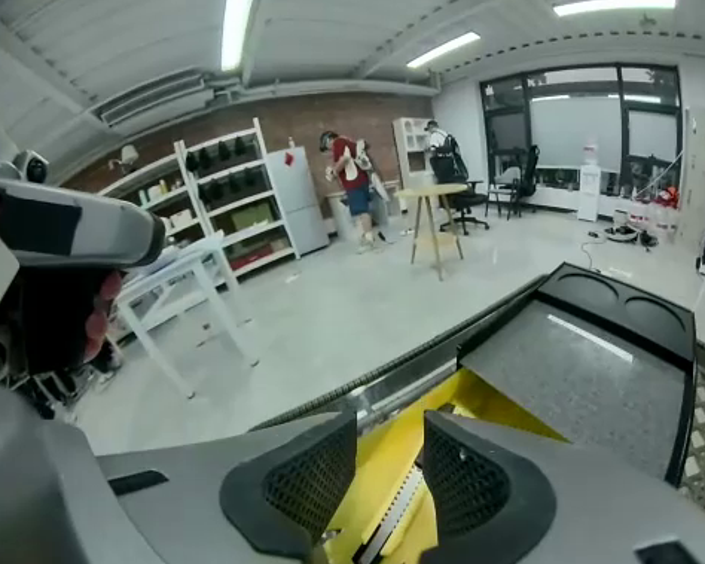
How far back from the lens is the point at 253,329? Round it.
1.8 metres.
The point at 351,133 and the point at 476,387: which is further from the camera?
The point at 351,133.
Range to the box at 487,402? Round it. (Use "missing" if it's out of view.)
0.2 metres.
